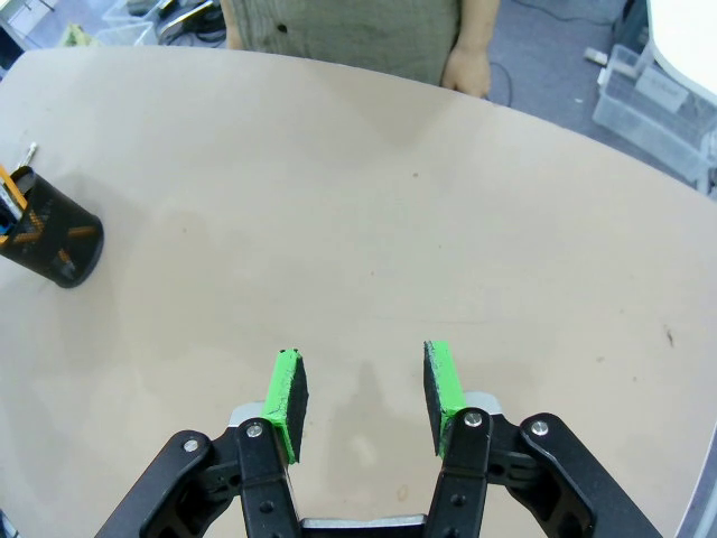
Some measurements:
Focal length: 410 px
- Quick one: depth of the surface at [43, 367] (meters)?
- 0.31 meters or so.
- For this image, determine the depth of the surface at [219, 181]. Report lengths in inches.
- Its depth is about 13 inches.
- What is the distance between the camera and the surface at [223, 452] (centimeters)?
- Somewhere near 10 centimeters.
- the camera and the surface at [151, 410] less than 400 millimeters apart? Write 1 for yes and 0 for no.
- 1
